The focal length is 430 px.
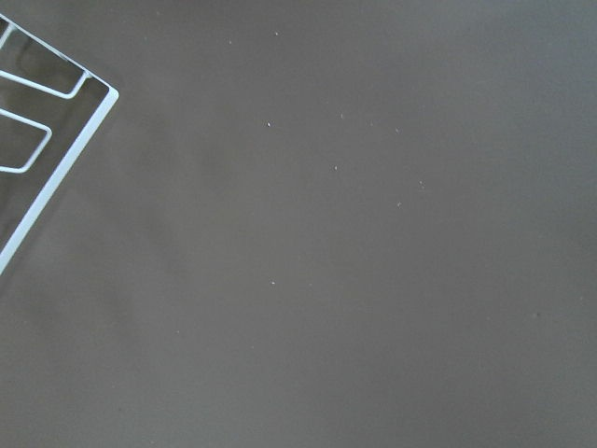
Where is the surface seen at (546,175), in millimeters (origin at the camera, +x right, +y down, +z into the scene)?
(202, -41, 354)

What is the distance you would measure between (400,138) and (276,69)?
0.118m

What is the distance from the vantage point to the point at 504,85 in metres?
0.356

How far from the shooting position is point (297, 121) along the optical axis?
361 millimetres

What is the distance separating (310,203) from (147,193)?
137mm

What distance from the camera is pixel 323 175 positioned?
1.181 ft

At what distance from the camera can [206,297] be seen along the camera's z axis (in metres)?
0.361

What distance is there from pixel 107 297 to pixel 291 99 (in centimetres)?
22.6

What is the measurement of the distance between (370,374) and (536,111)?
0.837ft

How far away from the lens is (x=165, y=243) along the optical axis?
0.363 meters

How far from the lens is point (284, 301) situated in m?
0.359

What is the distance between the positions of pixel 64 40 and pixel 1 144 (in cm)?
10.4

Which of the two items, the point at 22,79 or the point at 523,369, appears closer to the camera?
the point at 22,79

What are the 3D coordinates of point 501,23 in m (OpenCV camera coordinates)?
(0.167, -0.168, 0.357)

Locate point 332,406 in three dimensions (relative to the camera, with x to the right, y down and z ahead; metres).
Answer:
(0.028, 0.148, 0.356)

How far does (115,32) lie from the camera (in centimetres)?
36.8

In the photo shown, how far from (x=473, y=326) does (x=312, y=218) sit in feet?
0.518

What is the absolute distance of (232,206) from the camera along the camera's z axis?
14.25 inches

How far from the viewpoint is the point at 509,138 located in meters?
0.355

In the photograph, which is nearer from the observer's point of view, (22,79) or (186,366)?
(22,79)
